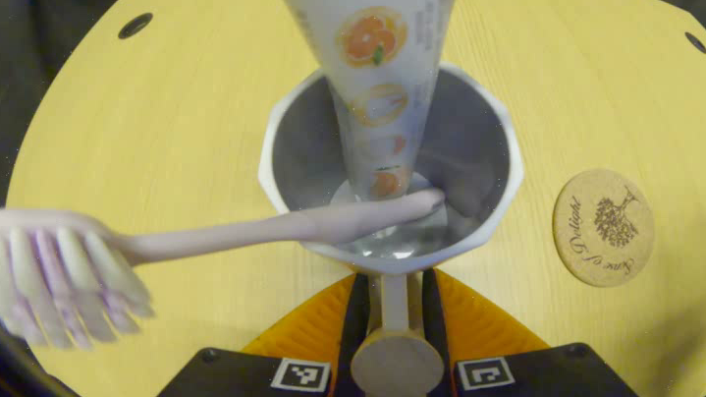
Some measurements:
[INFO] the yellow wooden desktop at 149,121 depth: 23.4 cm.
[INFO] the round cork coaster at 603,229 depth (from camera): 18.0 cm.
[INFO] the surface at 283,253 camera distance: 19.9 cm.
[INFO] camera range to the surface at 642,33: 23.6 cm.
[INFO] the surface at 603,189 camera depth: 18.8 cm.
